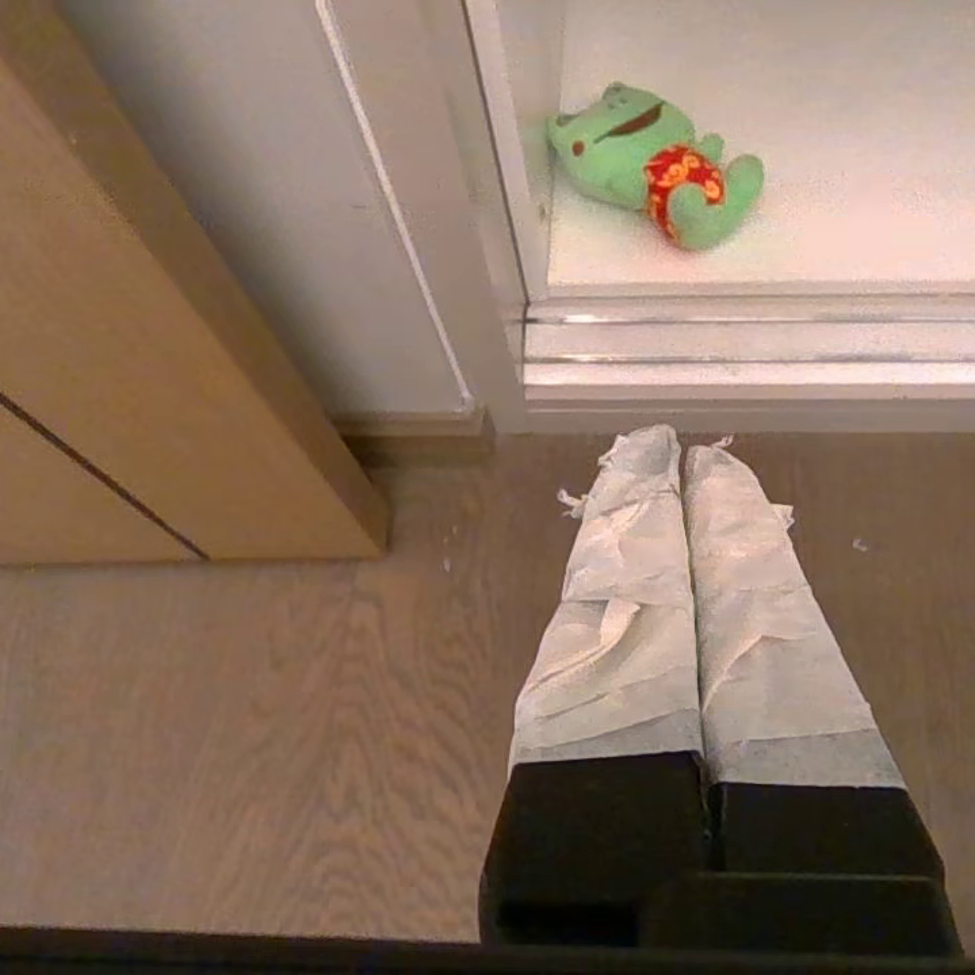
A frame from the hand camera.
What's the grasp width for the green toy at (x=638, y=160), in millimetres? roughly 100 mm
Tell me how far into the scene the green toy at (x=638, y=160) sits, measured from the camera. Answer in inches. Estimated at 29.7 in.
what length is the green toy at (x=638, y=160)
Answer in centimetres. It comes to about 18.0 cm.
